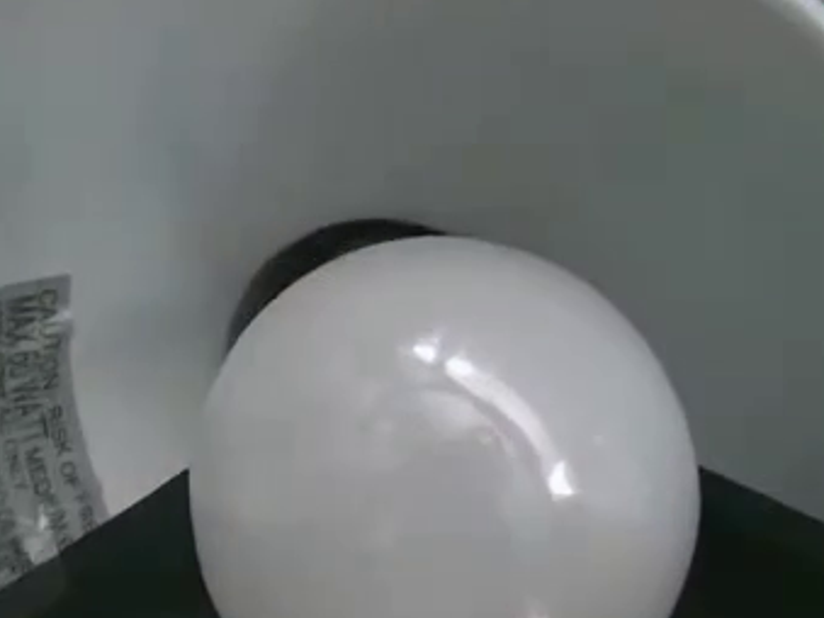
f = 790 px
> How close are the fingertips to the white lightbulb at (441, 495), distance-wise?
roughly 3.6 centimetres
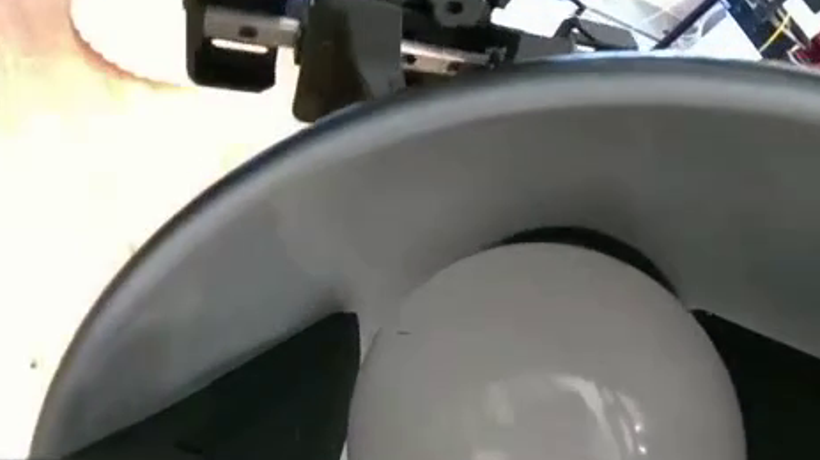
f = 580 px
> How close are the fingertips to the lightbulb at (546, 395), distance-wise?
roughly 3.7 centimetres
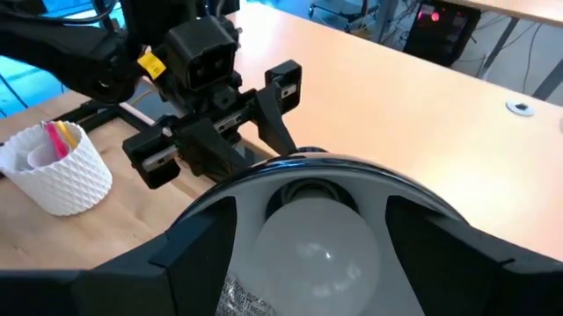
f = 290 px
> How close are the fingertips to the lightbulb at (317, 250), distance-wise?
roughly 3.1 centimetres
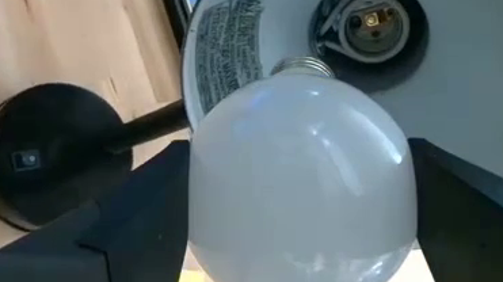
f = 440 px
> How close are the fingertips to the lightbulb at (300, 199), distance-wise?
roughly 1.9 centimetres
